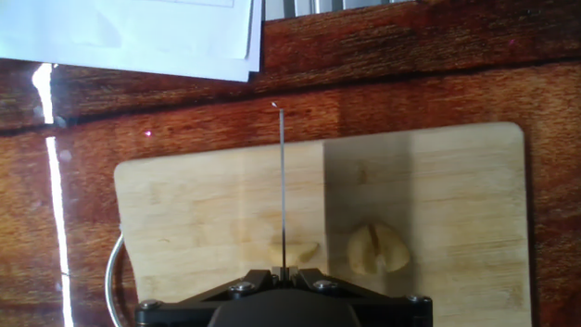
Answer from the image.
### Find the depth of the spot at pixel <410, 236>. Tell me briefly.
34.9 centimetres.

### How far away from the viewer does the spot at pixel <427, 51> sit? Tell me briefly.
Estimated at 34.9 centimetres.

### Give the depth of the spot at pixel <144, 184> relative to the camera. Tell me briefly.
Close to 34.8 centimetres.

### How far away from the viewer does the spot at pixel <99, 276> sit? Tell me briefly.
Approximately 37.5 centimetres.

